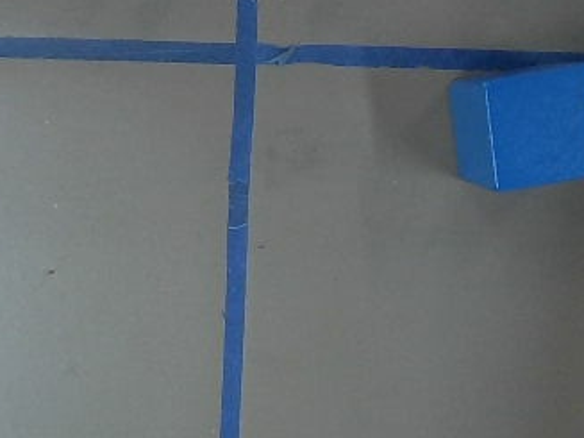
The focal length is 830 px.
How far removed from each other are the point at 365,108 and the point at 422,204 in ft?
0.185

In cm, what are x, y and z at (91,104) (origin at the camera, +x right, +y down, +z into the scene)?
(-9.7, -5.5, 39.5)

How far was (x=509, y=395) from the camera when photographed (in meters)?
0.444

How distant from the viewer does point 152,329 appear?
415mm

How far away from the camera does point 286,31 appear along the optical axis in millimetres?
401

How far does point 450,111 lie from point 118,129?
163mm

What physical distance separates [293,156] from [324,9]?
7.1 cm

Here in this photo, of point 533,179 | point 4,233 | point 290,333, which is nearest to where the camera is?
point 533,179

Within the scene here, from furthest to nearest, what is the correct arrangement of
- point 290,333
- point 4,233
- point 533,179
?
point 290,333 > point 4,233 > point 533,179

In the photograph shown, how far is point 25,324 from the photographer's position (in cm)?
40.7

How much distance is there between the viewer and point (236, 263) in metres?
0.415

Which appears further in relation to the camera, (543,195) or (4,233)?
(543,195)

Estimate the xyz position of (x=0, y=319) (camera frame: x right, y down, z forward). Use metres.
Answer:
(-0.147, 0.051, 0.405)

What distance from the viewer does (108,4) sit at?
1.274 feet

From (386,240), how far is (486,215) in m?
0.052

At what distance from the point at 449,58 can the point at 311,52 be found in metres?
0.067

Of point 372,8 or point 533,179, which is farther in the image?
point 372,8

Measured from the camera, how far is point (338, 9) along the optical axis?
402mm

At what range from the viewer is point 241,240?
16.29 inches

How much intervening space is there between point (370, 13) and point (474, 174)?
91 millimetres

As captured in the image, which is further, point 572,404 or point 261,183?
point 572,404

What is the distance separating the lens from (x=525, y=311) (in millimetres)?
437

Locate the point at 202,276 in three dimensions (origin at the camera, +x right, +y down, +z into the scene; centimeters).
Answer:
(-4.5, 2.9, 41.4)
